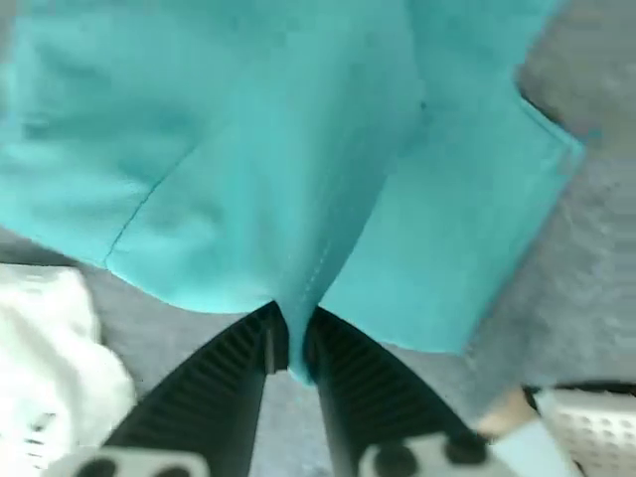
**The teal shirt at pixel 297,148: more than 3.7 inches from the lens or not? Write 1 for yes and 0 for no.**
1

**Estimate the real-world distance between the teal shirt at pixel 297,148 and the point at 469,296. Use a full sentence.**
The Euclidean distance from the teal shirt at pixel 297,148 to the point at 469,296 measures 10.9 centimetres.

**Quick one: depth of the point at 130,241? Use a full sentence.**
Along the camera's viewing axis, the point at 130,241 is 19.8 centimetres out.

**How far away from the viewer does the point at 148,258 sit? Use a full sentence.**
The point at 148,258 has a depth from the camera of 20.3 centimetres.

